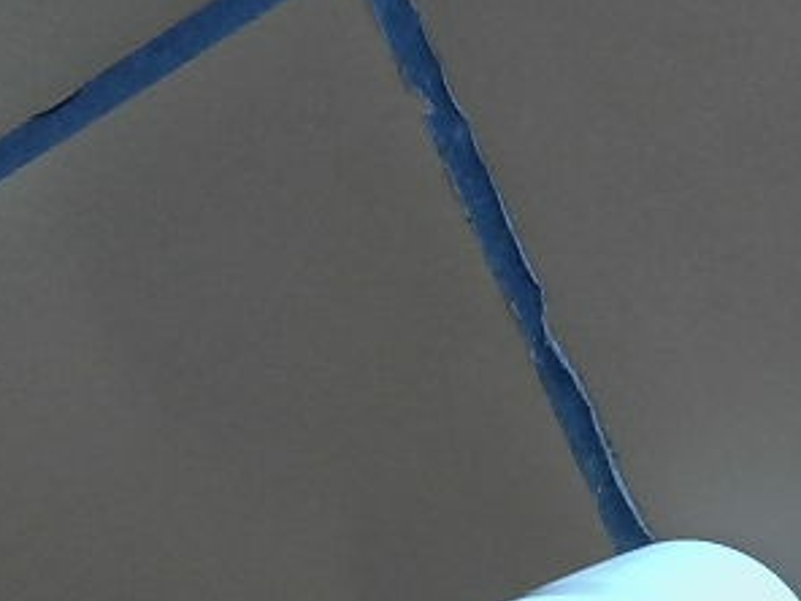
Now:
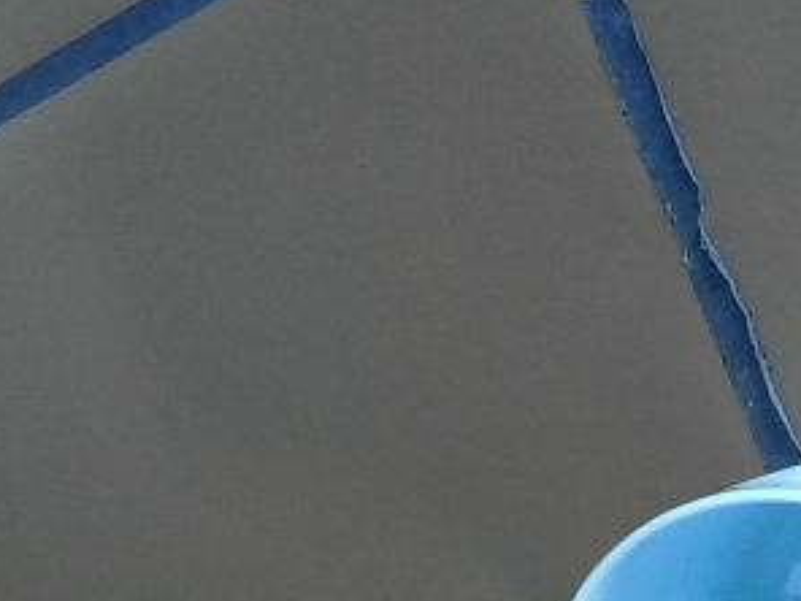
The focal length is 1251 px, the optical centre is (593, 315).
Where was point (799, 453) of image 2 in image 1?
[645, 535]
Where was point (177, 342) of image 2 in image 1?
[68, 448]
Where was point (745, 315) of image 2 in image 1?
[589, 406]
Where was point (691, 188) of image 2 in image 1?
[533, 288]
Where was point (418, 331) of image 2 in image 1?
[290, 431]
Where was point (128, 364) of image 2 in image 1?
[24, 470]
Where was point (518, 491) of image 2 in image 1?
[390, 579]
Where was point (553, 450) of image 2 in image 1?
[420, 540]
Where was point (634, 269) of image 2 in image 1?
[486, 366]
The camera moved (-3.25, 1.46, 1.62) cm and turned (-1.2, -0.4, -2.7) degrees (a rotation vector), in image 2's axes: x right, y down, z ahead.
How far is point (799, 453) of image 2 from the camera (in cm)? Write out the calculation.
In image 1: (645, 535)
Lens distortion: small
Corrected for the turn = (645, 535) rotated by (1.2, 0.4, 2.7) degrees = (644, 511)
Disparity in x = 644 − 799 = -155 px
Pixels from centre = 644 − 593 = 51 px
Depth = (focal length × move right − pixels from centre × move ahead) ÷ disparity = (1251 × (-3.25) − 51 × 1.62) ÷ (-155) = (-4065.75 − 82.62) ÷ (-155) = -4148.37 ÷ (-155) = 26.8 cm
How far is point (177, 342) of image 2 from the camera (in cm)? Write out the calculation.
In image 1: (68, 448)
Lens distortion: small
Corrected for the turn = (68, 448) rotated by (1.2, 0.4, 2.7) degrees = (74, 397)
Disparity in x = 74 − 177 = -103 px
Pixels from centre = 74 − 593 = -519 px
Depth = (focal length × move right − pixels from centre × move ahead) ÷ disparity = (1251 × (-3.25) − (-519) × 1.62) ÷ (-103) = (-4065.75 − (-840.78)) ÷ (-103) = -3224.97 ÷ (-103) = 31.3 cm
